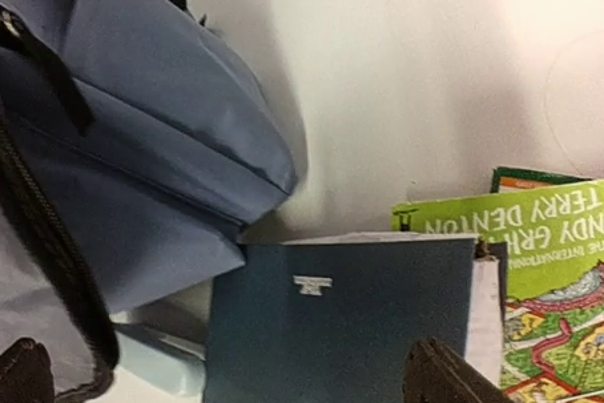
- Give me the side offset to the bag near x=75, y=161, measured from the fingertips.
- Roughly 7.3 centimeters to the left for the bag near x=75, y=161.
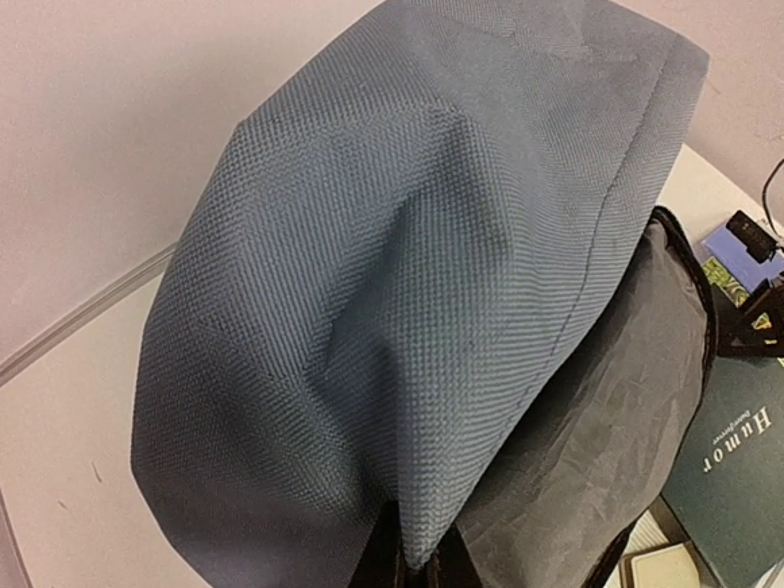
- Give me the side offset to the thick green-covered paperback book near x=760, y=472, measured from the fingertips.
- Roughly 31.5 centimeters to the right for the thick green-covered paperback book near x=760, y=472.
